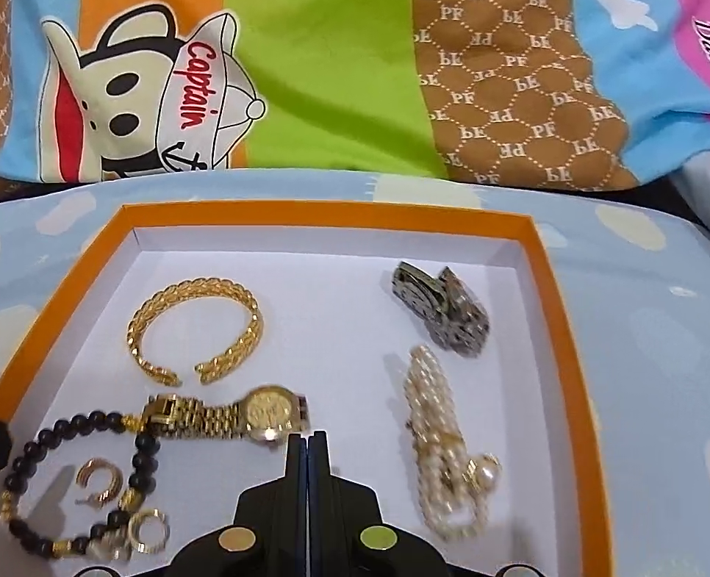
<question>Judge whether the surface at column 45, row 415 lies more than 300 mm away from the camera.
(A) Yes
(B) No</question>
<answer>(B)</answer>
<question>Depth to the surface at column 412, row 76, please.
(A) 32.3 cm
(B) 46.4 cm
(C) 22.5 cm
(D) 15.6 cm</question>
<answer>(A)</answer>
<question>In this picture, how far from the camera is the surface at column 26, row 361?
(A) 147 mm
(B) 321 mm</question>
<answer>(A)</answer>
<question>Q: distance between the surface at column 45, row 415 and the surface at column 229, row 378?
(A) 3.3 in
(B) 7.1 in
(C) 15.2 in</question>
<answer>(A)</answer>
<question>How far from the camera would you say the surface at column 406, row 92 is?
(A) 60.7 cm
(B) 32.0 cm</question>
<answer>(B)</answer>
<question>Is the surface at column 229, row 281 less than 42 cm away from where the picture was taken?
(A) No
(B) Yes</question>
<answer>(B)</answer>
